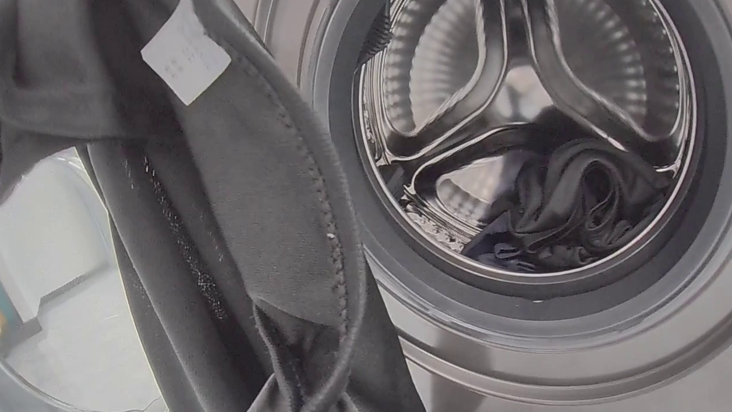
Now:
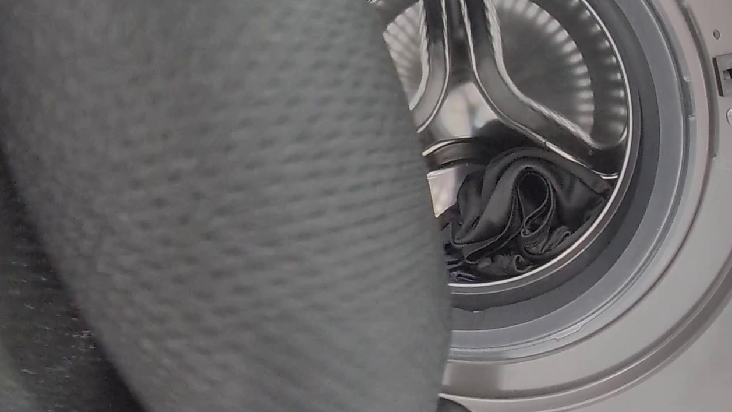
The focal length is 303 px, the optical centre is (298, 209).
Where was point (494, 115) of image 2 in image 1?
[550, 100]
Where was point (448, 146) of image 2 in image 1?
[502, 132]
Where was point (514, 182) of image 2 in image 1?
[581, 175]
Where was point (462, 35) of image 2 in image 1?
[519, 17]
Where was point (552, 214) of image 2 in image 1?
[615, 208]
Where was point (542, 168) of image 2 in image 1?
[608, 162]
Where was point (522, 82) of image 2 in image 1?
[576, 68]
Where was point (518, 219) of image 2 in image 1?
[581, 211]
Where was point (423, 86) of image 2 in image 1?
[479, 69]
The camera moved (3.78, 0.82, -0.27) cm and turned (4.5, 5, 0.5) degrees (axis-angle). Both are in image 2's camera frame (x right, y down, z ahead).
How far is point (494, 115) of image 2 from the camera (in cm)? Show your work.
Same point in image 1: (550, 100)
Lens distortion: too large to triangulate
Estimated depth ≈ 35.9 cm
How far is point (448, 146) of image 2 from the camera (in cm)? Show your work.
Same point in image 1: (502, 132)
Lens distortion: too large to triangulate
Estimated depth ≈ 41.7 cm
